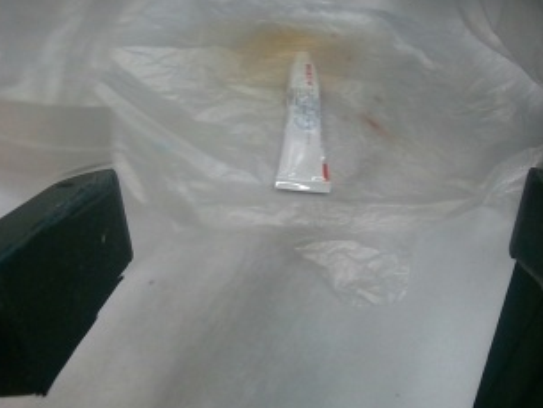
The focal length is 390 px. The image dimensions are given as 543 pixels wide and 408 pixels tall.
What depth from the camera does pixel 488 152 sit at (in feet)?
0.882

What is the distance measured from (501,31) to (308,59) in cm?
20.5

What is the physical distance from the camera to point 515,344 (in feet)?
0.600

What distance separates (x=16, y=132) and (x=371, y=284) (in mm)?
246

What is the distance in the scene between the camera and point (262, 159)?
0.840 ft

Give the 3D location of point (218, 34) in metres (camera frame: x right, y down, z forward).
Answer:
(-0.045, -0.146, 0.336)

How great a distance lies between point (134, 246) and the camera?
0.701 ft

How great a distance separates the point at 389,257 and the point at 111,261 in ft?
0.554

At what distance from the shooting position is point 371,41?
352mm

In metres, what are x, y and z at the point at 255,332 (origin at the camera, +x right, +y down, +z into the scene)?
(-0.007, 0.061, 0.185)

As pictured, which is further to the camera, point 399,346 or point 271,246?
point 271,246

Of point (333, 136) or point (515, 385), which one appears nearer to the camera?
point (515, 385)

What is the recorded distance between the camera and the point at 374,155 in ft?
0.863

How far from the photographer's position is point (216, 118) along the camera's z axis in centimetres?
27.9

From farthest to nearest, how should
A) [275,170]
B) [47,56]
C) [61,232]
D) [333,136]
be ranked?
[47,56], [333,136], [275,170], [61,232]

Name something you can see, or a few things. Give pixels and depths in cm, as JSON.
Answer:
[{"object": "small tube", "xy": [305, 127], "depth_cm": 26.3}]

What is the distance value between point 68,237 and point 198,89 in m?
0.249

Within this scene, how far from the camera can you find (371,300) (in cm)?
19.6
